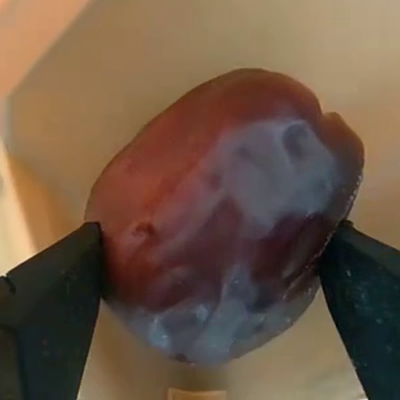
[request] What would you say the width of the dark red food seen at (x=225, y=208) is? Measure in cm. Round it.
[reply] 7 centimeters
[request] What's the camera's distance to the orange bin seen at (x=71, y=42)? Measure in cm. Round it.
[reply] 14 centimeters
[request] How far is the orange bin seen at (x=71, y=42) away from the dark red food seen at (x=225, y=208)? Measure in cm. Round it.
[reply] 8 centimeters
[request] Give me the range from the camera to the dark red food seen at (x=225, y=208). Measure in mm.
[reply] 92 millimeters
